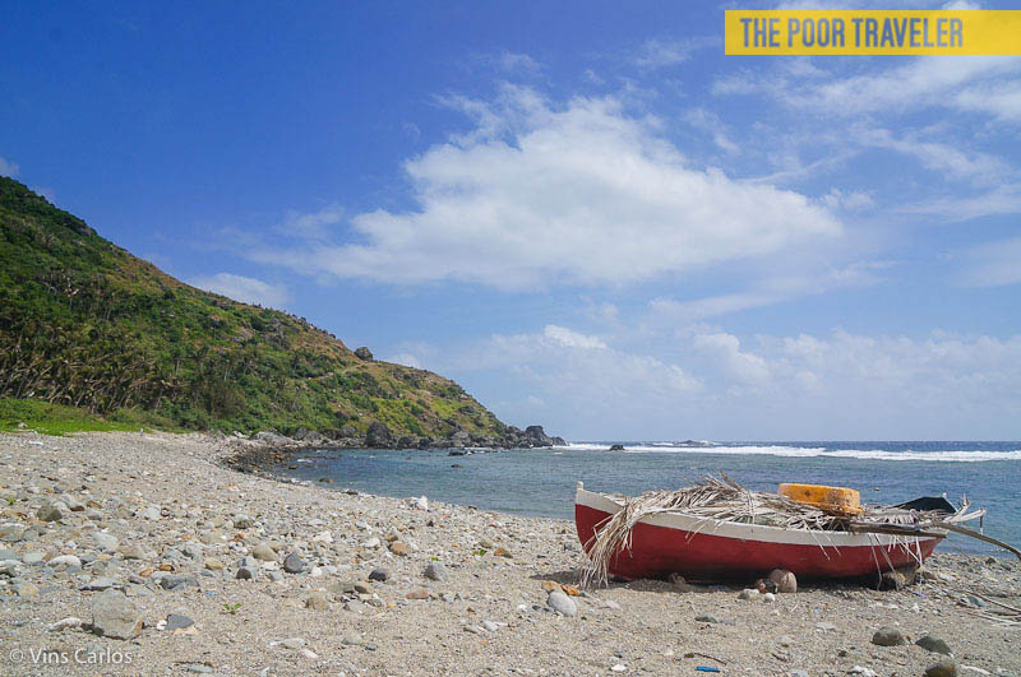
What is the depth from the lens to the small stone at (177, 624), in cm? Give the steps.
Edges: (164, 623), (194, 622)
True size across the line of sight ≈ 29.1 cm
Size in pixels = √((194 − 164)² + (623 − 622)²) = 30 px
Focal length ≈ 590 px
Depth = focal length × true size ÷ size in pixels = 590 × 29.1 ÷ 30 = 572.3 cm
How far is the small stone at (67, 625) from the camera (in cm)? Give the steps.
Edges: (48, 625), (82, 622)
True size across the line of sight ≈ 30.2 cm
Size in pixels = √((82 − 48)² + (625 − 622)²) = 34 px
Depth = focal length × true size ÷ size in pixels = 590 × 30.2 ÷ 34 = 524.1 cm
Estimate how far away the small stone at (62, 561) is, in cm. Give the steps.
Edges: (47, 561), (81, 562)
True size across the line of sight ≈ 39.1 cm
Size in pixels = √((81 − 47)² + (562 − 561)²) = 34 px
Depth = focal length × true size ÷ size in pixels = 590 × 39.1 ÷ 34 = 678.5 cm
